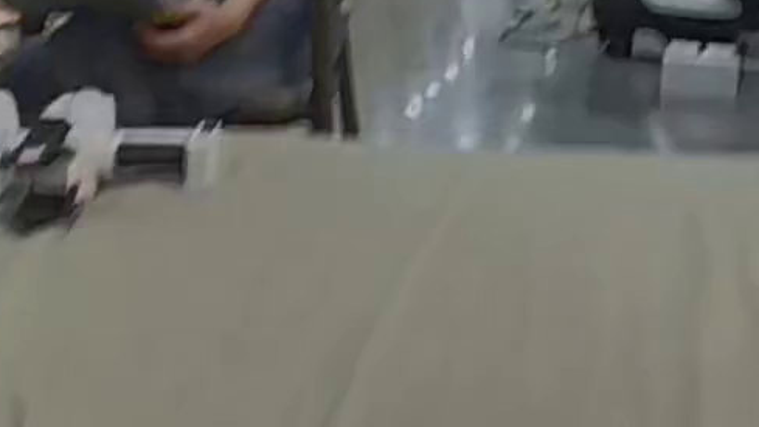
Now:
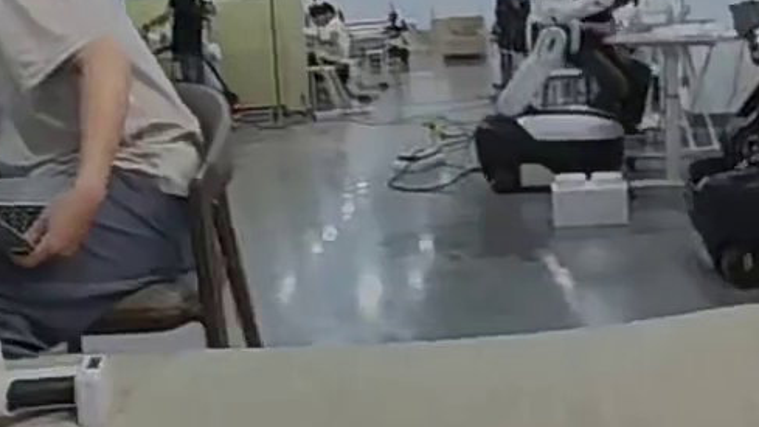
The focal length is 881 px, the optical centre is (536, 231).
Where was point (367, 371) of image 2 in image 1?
[479, 166]
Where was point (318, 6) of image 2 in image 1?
out of view
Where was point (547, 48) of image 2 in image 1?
out of view
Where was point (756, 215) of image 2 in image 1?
out of view
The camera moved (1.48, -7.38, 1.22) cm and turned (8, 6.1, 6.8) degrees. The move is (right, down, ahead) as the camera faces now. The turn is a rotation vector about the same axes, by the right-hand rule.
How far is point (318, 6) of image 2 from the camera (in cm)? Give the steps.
Match in image 1: out of view, so can't triangulate
Estimated depth: about 707.6 cm
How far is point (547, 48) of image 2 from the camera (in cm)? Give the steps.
Match in image 1: out of view, so can't triangulate
Estimated depth: about 416.6 cm
